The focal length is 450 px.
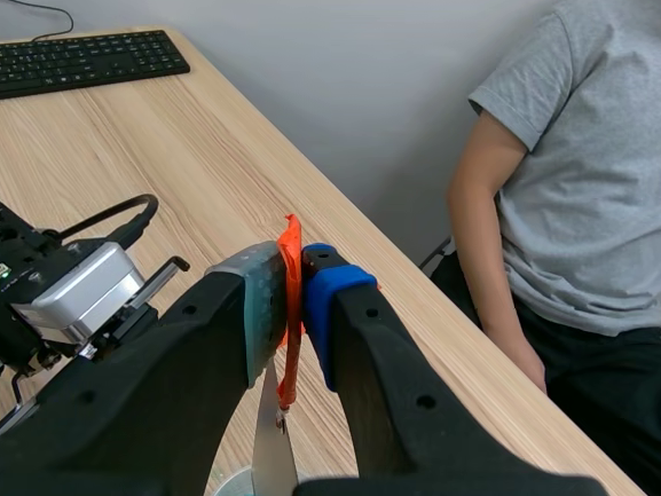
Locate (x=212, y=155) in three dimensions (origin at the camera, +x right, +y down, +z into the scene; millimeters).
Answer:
(-165, -129, 629)

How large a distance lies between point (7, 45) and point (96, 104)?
16.9 centimetres

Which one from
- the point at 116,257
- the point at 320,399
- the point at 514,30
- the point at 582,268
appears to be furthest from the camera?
the point at 514,30

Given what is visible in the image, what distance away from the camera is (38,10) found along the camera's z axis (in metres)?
0.823

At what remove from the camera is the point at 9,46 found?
66.3 centimetres

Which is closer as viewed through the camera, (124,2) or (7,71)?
(7,71)

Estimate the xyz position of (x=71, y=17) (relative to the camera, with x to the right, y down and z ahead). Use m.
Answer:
(-0.478, -0.426, 0.828)

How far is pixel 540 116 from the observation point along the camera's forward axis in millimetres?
720

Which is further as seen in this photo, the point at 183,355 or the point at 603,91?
the point at 603,91

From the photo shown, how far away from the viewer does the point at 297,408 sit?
1.391 ft

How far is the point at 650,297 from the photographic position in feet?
2.421

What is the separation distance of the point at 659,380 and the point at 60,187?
89.9cm

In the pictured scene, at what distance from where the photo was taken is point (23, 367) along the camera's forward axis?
0.252 metres

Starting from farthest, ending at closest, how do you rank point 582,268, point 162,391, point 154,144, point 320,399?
point 582,268 → point 154,144 → point 320,399 → point 162,391

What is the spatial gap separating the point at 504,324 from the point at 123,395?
0.727 metres

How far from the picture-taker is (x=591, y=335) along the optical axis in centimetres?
74.1

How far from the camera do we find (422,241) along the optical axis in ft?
3.911

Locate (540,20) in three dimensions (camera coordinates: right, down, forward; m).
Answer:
(0.341, -0.371, 0.717)

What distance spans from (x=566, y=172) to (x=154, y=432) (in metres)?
0.783

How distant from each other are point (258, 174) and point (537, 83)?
1.530 ft

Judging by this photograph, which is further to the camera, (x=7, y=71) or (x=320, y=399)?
(x=7, y=71)

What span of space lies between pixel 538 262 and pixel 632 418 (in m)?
0.271

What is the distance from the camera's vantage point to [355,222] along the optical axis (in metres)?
0.602
